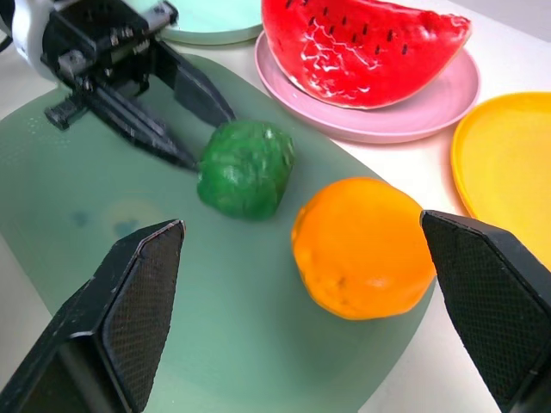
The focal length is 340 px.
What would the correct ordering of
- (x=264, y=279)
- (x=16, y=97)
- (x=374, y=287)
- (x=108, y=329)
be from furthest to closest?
(x=16, y=97), (x=264, y=279), (x=374, y=287), (x=108, y=329)

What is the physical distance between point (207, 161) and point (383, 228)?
99mm

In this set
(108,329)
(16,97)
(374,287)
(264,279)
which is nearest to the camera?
(108,329)

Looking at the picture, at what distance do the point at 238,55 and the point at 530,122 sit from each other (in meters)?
0.266

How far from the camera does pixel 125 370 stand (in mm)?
62

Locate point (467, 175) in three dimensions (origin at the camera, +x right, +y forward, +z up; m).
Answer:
(0.145, 0.249, 0.022)

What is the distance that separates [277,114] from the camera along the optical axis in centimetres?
28.0

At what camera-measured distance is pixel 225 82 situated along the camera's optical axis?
299 mm

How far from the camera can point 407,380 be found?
0.577 feet

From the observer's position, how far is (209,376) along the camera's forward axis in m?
0.171

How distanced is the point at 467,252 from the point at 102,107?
0.191 meters

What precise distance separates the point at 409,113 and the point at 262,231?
0.167 meters

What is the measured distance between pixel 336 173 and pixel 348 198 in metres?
0.082

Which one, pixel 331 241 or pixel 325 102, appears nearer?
pixel 331 241

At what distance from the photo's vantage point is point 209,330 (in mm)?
183

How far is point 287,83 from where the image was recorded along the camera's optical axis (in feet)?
0.982

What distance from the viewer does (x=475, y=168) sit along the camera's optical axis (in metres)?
0.253

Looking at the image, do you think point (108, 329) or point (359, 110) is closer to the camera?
point (108, 329)

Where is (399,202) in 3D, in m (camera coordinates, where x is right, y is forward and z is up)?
(0.064, 0.169, 0.002)

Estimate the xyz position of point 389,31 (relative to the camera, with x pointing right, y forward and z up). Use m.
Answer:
(0.085, 0.242, 0.126)

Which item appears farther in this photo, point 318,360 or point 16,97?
point 16,97

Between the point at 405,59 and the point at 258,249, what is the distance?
17.7cm

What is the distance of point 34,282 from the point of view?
194mm
